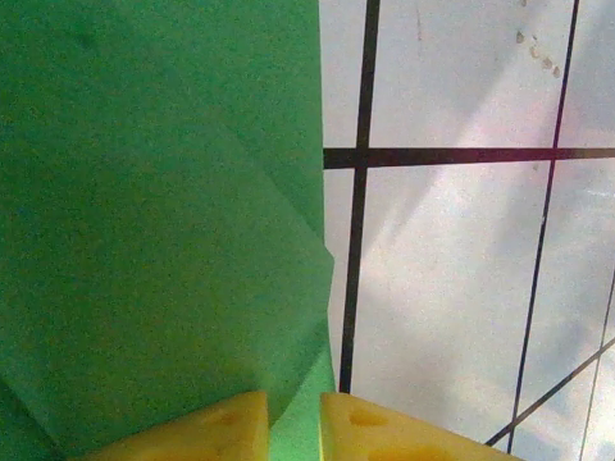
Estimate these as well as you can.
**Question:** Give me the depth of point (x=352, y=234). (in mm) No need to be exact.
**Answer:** around 105 millimetres

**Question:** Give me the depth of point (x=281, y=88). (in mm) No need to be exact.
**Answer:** around 85 millimetres

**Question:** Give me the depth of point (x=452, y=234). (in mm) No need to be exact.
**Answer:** around 134 millimetres

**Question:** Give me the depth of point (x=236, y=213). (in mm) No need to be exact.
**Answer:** around 83 millimetres

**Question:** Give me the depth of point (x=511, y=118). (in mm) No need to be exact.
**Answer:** around 145 millimetres

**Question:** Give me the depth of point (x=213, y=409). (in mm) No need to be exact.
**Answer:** around 81 millimetres

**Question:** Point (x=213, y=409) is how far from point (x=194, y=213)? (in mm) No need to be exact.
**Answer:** around 32 millimetres

